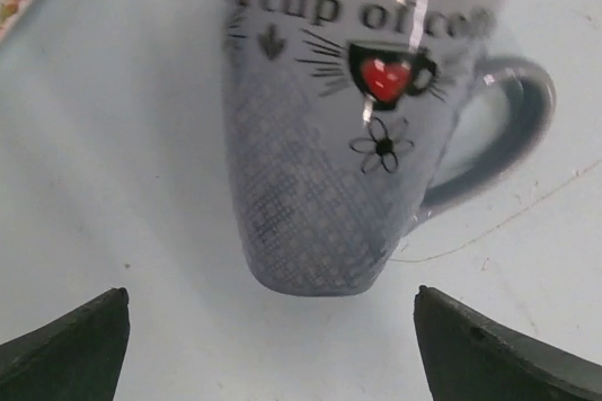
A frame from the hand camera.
Compared with the spot now at the image centre, does the handle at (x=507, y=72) slip out of the picture later or earlier when the camera turns right?
later
Suppose someone stood far beyond both objects, looking straight back toward the camera. Which would be nearer to them, the handle or the grey mug?
the handle
Suppose the grey mug is dragged straight away from the handle. Which way does it move in the camera's view, right or left?
left
If a sensor reports each object's distance from the lens in meters, which reading would be lower, the handle or the grey mug?
the grey mug
